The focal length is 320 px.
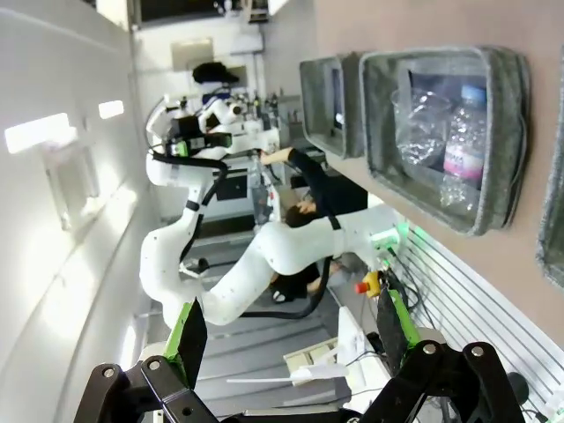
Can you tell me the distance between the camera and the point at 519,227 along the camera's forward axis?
1.068 ft

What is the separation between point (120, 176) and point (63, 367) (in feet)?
8.745

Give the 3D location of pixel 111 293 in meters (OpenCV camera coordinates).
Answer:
(-1.701, 0.732, 2.895)

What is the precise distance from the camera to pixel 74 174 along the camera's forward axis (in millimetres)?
2594

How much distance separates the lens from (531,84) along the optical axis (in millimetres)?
257

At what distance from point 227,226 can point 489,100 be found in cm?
518.2

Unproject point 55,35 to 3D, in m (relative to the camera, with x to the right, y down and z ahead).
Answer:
(-2.204, -1.818, 2.202)

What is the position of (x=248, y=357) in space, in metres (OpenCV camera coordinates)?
(-0.377, 1.598, 3.554)

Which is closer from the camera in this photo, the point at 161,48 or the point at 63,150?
the point at 63,150

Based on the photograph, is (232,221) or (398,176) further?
(232,221)

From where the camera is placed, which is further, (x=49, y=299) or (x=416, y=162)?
(x=49, y=299)

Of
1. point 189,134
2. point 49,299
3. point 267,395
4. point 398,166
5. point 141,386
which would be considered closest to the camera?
point 141,386

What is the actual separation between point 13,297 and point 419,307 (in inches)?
84.52

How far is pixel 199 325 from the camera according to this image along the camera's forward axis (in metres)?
0.129

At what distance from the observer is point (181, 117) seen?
0.680 metres

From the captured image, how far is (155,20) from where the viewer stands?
4.527 metres

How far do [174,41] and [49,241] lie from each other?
13.924 feet

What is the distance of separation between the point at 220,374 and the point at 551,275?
3686 millimetres

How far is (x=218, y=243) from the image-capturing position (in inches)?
201.55

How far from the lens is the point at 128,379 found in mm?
91

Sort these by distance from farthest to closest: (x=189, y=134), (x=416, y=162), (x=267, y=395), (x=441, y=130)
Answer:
1. (x=267, y=395)
2. (x=189, y=134)
3. (x=416, y=162)
4. (x=441, y=130)

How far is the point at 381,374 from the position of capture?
3.006 ft

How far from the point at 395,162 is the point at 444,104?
16.3 centimetres
